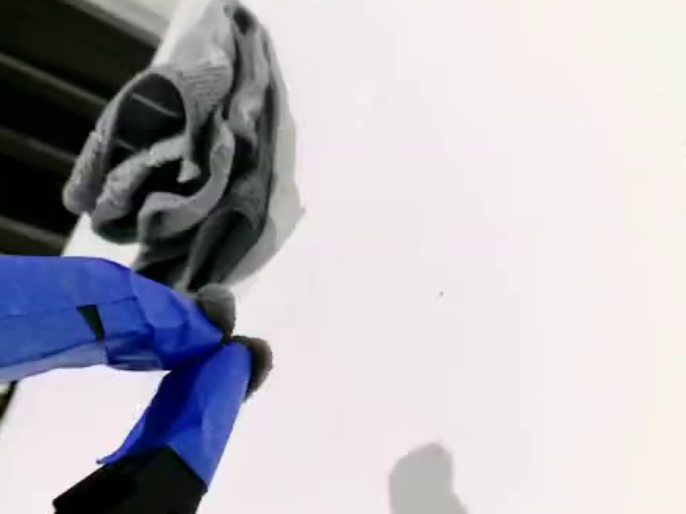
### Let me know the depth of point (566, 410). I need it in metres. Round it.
0.13 metres

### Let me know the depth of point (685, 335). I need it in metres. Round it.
0.12 metres

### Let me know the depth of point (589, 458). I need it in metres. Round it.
0.12 metres

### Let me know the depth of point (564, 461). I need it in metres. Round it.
0.13 metres

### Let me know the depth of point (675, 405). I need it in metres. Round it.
0.11 metres

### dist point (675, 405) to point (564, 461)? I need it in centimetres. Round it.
2 centimetres

